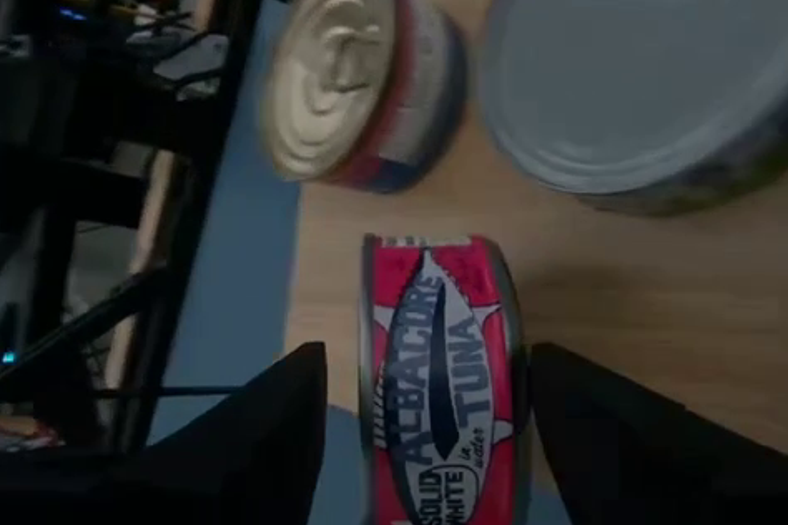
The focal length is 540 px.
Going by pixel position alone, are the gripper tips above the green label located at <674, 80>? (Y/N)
N
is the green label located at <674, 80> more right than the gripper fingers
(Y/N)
Y
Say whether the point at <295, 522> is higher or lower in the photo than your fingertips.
lower
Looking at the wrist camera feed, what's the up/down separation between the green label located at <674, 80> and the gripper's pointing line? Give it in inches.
2.1 in up
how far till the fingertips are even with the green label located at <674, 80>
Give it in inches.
1.0 in
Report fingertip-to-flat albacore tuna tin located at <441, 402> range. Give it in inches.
0.5 in
